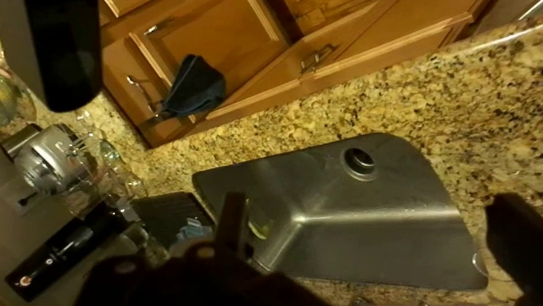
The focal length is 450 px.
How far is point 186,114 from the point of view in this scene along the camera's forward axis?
56.09 inches

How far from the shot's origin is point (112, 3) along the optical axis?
1398 mm

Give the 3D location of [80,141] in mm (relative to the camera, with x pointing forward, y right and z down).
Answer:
(1506, -624, -37)

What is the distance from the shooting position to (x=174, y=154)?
1219 mm

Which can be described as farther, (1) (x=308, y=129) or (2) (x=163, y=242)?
(2) (x=163, y=242)

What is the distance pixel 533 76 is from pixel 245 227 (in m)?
0.535

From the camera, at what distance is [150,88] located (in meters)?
1.422

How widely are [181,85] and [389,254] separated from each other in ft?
2.636

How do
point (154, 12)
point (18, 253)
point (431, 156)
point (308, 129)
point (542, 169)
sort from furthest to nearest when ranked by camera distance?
point (18, 253), point (154, 12), point (308, 129), point (431, 156), point (542, 169)

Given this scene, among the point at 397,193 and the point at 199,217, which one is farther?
the point at 199,217

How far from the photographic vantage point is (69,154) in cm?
148.6

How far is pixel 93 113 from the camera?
54.64 inches

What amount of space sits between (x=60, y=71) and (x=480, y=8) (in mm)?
783

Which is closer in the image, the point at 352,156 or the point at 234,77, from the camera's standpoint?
the point at 352,156

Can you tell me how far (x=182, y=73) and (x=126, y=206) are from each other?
0.508 m

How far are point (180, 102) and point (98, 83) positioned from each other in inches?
49.02

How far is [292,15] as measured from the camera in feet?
6.334

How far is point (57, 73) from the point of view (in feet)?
0.623

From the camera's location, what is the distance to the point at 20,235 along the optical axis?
63.61 inches

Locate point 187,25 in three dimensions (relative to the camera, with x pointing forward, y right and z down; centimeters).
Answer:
(156.2, -28.2, -43.1)

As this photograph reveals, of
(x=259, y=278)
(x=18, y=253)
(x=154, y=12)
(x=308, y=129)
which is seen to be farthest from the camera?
(x=18, y=253)

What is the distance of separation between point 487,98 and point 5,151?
5.191 feet

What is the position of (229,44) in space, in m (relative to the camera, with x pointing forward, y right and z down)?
(1.669, -0.150, -0.392)
